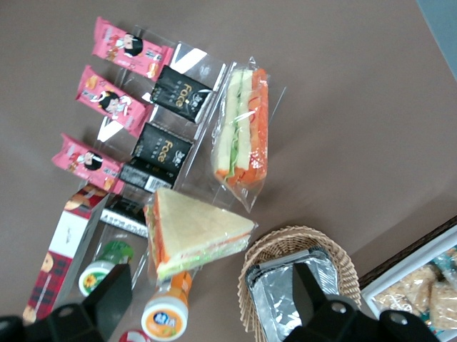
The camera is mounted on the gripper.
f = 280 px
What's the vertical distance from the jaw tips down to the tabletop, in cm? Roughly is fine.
37 centimeters.
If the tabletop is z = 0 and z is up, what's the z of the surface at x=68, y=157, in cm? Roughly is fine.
7 centimeters.
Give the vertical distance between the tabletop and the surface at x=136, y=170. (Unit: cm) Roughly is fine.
14 centimeters.
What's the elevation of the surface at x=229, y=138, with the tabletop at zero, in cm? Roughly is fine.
23 centimeters.
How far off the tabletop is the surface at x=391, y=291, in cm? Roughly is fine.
4 centimeters.
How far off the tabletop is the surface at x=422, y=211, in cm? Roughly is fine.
0 centimeters.
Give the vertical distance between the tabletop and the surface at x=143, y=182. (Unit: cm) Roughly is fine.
15 centimeters.
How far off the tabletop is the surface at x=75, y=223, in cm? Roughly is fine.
11 centimeters.
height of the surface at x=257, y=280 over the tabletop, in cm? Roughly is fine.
8 centimeters.
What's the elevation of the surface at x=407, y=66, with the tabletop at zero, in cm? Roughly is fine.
0 centimeters.
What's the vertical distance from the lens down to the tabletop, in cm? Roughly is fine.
51 centimeters.
